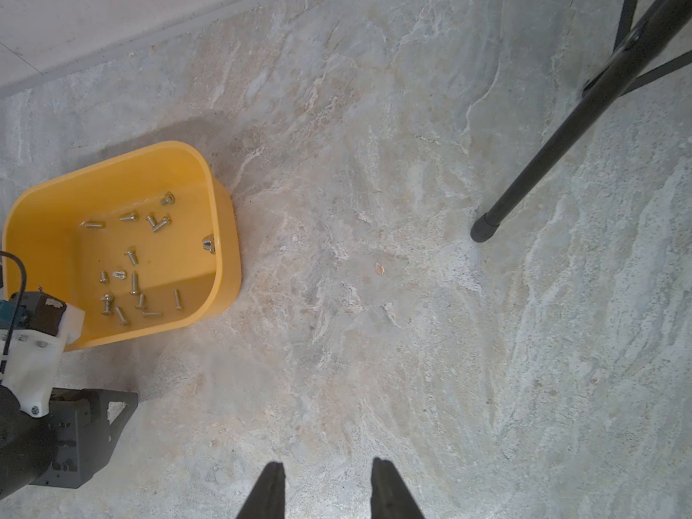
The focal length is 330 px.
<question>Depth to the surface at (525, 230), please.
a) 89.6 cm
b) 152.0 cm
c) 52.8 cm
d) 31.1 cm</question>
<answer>d)</answer>
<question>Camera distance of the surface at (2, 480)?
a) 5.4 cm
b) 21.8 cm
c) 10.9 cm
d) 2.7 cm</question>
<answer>b)</answer>
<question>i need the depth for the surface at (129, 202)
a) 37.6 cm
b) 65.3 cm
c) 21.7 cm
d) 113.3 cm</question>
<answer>a)</answer>
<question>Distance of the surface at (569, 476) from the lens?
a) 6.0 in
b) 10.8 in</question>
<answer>b)</answer>
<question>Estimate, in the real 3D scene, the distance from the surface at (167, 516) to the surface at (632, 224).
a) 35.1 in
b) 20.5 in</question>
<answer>b)</answer>
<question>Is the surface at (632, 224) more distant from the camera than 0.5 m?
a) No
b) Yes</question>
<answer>a)</answer>
